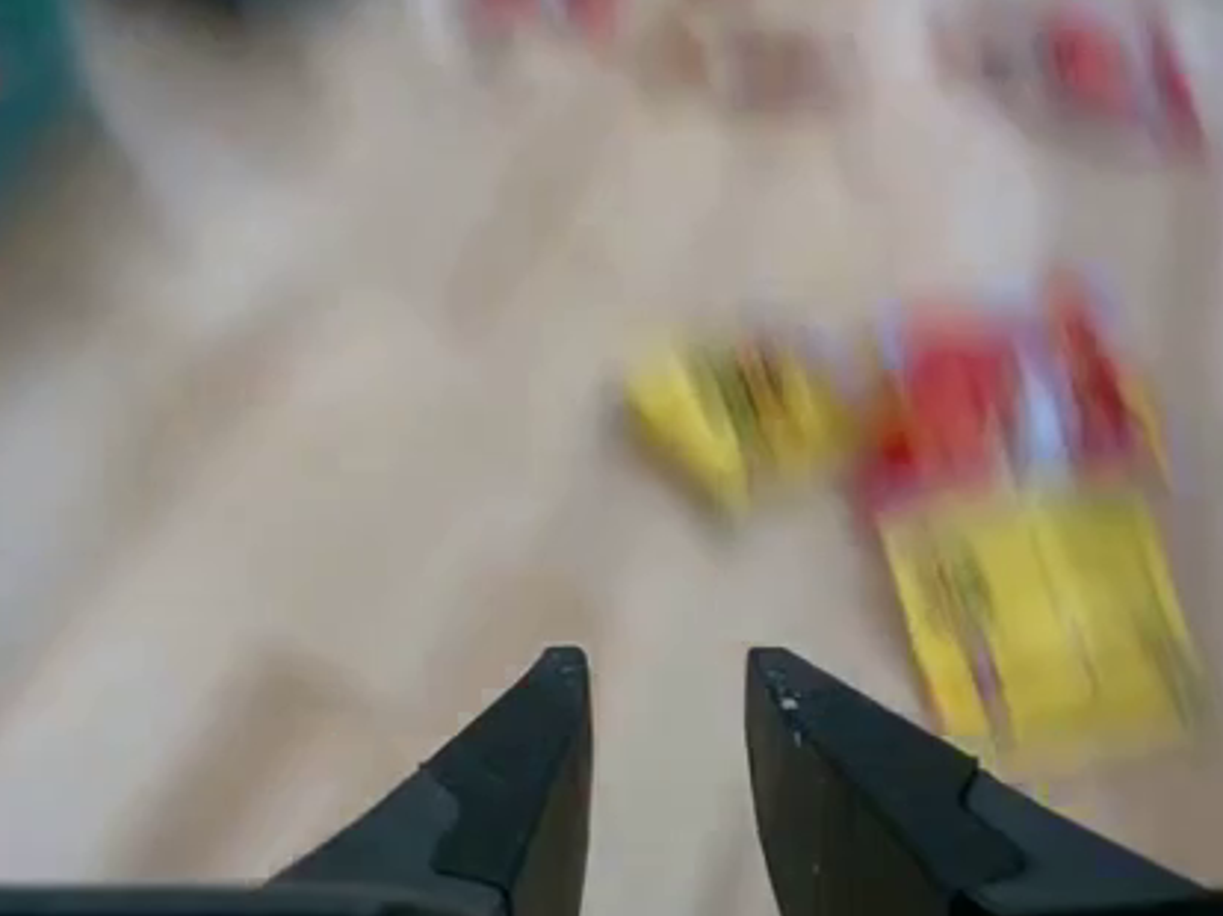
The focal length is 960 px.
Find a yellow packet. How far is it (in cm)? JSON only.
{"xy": [1053, 642], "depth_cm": 25.3}
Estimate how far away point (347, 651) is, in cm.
25.6
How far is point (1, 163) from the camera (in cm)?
34.5
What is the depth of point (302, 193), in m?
0.359
